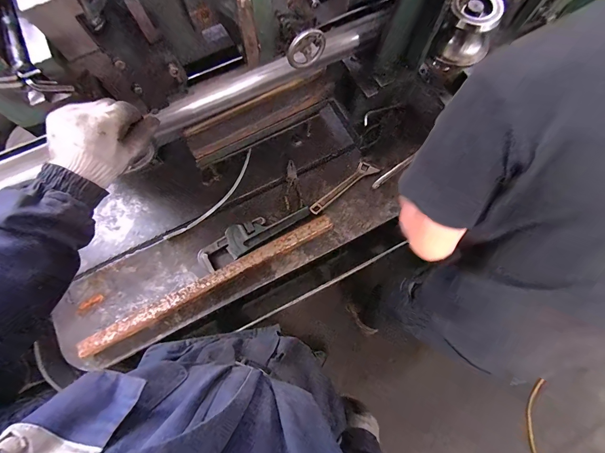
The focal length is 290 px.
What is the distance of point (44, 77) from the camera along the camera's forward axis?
0.384 m

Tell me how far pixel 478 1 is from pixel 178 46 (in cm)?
71.4

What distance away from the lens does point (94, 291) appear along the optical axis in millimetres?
897

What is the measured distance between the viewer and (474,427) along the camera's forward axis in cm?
146.9

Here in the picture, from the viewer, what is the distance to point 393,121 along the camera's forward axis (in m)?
0.916

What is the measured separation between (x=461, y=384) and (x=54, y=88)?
1881 mm

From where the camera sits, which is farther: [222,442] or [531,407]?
[531,407]

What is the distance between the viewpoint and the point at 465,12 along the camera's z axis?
0.713 meters

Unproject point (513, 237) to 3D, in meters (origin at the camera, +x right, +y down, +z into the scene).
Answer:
(1.009, 0.053, 1.414)

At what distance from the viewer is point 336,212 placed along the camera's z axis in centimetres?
95.0

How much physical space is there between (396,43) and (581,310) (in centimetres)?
160.8

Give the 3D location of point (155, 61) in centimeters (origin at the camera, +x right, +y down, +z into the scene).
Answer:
(-26.6, -30.0, 51.5)

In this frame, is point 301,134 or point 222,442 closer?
point 222,442

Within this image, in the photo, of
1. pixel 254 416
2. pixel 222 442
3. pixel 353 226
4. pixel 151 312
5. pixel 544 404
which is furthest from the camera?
pixel 544 404

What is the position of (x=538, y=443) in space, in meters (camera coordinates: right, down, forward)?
(1.134, 1.044, 1.430)

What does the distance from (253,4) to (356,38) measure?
332 mm

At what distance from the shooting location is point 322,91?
794 mm

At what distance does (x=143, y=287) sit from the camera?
0.876 metres

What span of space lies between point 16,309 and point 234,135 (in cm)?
61.7

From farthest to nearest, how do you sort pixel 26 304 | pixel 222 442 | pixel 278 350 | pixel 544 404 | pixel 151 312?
pixel 544 404 → pixel 151 312 → pixel 278 350 → pixel 26 304 → pixel 222 442

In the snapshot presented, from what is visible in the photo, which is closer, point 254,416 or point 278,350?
point 254,416

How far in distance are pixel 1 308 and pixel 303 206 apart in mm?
735

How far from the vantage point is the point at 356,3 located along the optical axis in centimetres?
72.4
